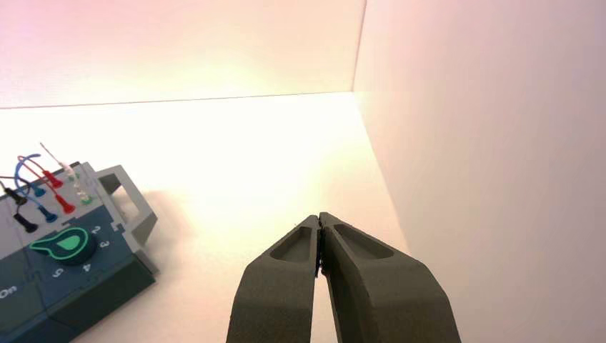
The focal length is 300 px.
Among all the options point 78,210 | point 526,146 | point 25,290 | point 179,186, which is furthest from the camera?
point 179,186

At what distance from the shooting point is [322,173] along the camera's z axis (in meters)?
0.58

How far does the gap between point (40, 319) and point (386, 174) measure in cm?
52.7

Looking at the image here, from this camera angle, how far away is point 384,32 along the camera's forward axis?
53.5 centimetres

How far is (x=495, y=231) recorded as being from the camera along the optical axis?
310mm

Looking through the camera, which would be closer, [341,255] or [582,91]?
[341,255]

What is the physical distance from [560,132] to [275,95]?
1.913 ft

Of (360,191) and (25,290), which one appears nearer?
(25,290)

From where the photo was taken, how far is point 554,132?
0.783ft

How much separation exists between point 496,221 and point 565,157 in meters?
0.10

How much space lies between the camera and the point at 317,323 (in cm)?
41.3

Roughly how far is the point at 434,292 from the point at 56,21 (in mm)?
756

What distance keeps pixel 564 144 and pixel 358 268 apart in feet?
0.81

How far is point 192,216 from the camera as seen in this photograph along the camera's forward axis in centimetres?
51.5

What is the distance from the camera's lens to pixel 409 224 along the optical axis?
48.4 cm

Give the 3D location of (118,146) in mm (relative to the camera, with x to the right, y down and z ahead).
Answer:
(-366, -54, 614)

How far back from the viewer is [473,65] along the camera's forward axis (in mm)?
323

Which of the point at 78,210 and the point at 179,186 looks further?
the point at 179,186

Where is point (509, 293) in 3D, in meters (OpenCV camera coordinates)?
(0.209, 0.119, 0.297)

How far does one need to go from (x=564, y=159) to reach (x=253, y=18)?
551 millimetres

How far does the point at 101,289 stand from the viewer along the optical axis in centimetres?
36.1

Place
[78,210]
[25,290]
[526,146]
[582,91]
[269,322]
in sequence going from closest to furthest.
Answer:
[269,322] < [582,91] < [526,146] < [25,290] < [78,210]

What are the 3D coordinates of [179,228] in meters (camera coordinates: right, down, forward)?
(-0.196, 0.091, 0.498)
